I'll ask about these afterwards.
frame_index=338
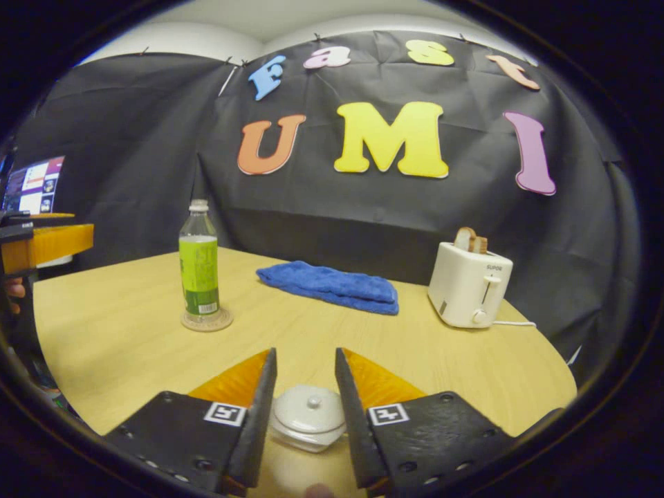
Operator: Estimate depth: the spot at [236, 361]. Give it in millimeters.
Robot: It's about 232 mm away.
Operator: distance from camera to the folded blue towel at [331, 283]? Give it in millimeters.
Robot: Looks like 538 mm.
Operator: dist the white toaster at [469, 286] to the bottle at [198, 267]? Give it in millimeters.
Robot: Around 481 mm.
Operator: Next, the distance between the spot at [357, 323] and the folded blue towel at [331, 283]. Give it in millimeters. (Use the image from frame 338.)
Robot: Just about 163 mm.
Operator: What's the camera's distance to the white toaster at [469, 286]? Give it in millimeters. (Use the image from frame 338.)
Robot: Estimated at 364 mm.
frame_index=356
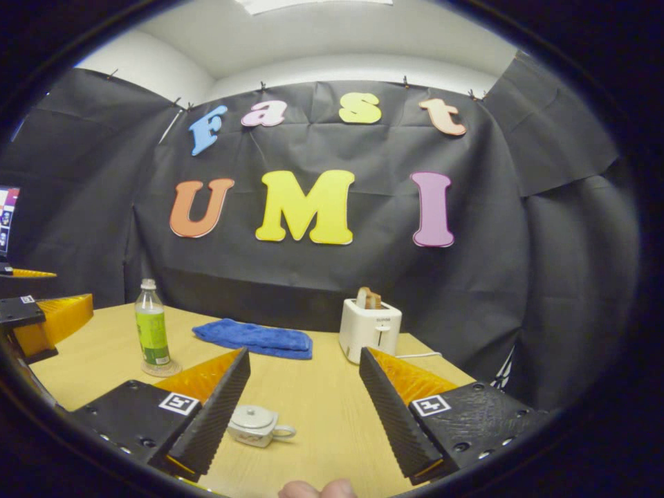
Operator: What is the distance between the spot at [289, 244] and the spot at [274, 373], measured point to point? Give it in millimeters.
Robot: About 506 mm apart.
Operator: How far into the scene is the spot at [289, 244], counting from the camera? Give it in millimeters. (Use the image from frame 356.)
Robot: Roughly 788 mm from the viewpoint.
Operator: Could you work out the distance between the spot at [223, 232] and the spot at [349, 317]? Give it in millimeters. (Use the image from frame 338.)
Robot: Estimated: 771 mm.
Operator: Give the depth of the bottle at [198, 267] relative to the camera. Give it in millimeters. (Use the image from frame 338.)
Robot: It's roughly 289 mm from the lens.
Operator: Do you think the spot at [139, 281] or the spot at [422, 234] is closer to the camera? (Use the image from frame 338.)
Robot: Pretty sure it's the spot at [139, 281].
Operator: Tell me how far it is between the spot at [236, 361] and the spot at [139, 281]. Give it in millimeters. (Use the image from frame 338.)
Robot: 415 mm or so.
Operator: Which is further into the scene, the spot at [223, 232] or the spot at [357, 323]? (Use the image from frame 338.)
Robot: The spot at [223, 232] is the more distant one.
